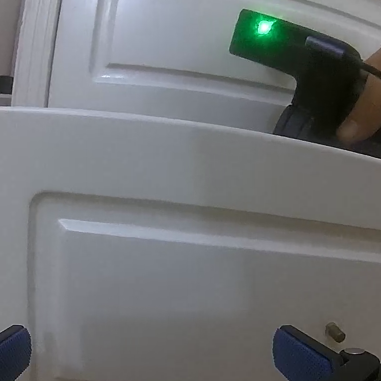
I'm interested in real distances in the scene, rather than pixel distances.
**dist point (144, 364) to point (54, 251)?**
About 7.6 centimeters.

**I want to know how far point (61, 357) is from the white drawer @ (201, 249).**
About 9.3 centimeters.

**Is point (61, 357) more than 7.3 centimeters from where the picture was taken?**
Yes.

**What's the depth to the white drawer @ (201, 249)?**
About 17.5 centimeters.

